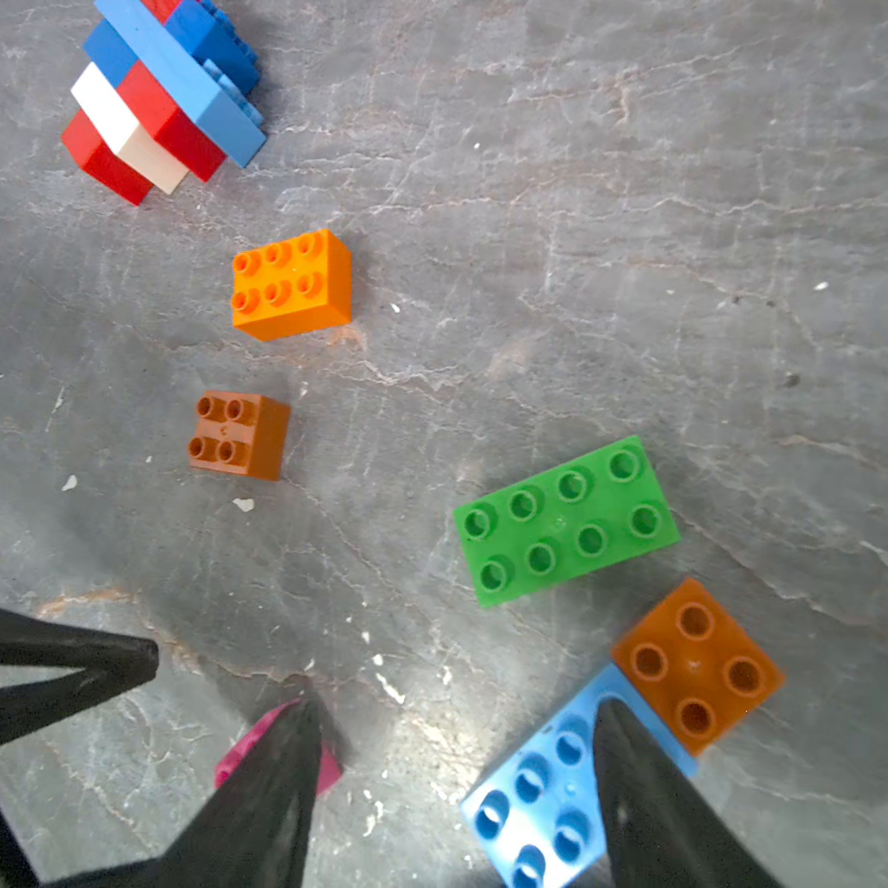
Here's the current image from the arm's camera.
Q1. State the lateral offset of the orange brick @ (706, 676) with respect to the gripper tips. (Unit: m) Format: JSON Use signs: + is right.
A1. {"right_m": 0.07}

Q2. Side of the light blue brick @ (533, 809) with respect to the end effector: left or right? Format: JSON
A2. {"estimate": "right"}

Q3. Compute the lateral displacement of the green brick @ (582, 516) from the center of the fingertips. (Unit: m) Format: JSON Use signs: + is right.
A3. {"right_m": 0.04}

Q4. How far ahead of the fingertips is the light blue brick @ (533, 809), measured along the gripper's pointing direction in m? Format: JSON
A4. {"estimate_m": 0.02}

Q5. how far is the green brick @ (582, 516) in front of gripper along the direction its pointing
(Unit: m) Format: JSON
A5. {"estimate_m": 0.07}

